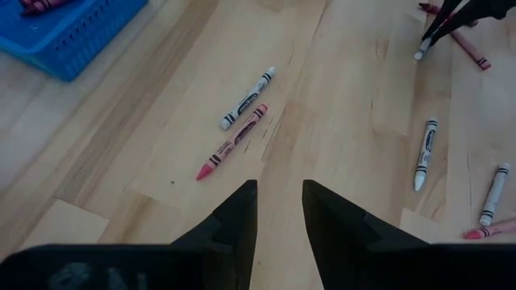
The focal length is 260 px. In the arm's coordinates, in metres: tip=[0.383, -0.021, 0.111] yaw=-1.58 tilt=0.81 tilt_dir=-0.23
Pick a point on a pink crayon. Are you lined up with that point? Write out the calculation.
Pink crayon: pixel (224, 150)
Where the gripper would land if lowered vertically: (240, 229)
Gap right in the image ~ -0.018 m
Gap up in the image ~ 0.065 m
Image right, in the arm's axes = (cos(yaw), sin(yaw)) = (cos(-1.58), sin(-1.58)) = (-0.009, -1.000)
Image up, in the arm's axes = (-sin(yaw), cos(yaw)) = (1.000, -0.009)
Move = gap right * image right + gap up * image up = -0.018 * (-0.009, -1.000) + 0.065 * (1.000, -0.009) = (0.065, 0.017) m
Goal = tip + move = (0.383, -0.021) + (0.065, 0.017) = (0.448, -0.004) m
Length of the move = sqrt(0.065**2 + 0.017**2) = 0.067 m
Lined up (within 0.02 m)? 0.067 >= 0.02, so no
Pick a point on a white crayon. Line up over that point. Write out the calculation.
White crayon: pixel (230, 118)
Where the gripper would land if lowered vertically: (240, 229)
Gap right in the image ~ -0.015 m
Gap up in the image ~ 0.096 m
Image right, in the arm's axes = (cos(yaw), sin(yaw)) = (cos(-1.58), sin(-1.58)) = (-0.009, -1.000)
Image up, in the arm's axes = (-sin(yaw), cos(yaw)) = (1.000, -0.009)
Move = gap right * image right + gap up * image up = -0.015 * (-0.009, -1.000) + 0.096 * (1.000, -0.009) = (0.096, 0.014) m
Goal = tip + move = (0.383, -0.021) + (0.096, 0.014) = (0.479, -0.007) m
Length of the move = sqrt(0.096**2 + 0.014**2) = 0.097 m
Already lined up (within 0.02 m)? 0.097 >= 0.02, so no
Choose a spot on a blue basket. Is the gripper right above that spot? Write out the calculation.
Blue basket: pixel (56, 39)
Where the gripper would land if lowered vertically: (240, 229)
Gap right in the image ~ -0.140 m
Gap up in the image ~ 0.112 m
Image right, in the arm's axes = (cos(yaw), sin(yaw)) = (cos(-1.58), sin(-1.58)) = (-0.009, -1.000)
Image up, in the arm's axes = (-sin(yaw), cos(yaw)) = (1.000, -0.009)
Move = gap right * image right + gap up * image up = -0.140 * (-0.009, -1.000) + 0.112 * (1.000, -0.009) = (0.113, 0.139) m
Goal = tip + move = (0.383, -0.021) + (0.113, 0.139) = (0.496, 0.118) m
Length of the move = sqrt(0.113**2 + 0.139**2) = 0.179 m
Lined up (within 0.02 m)? 0.179 >= 0.02, so no
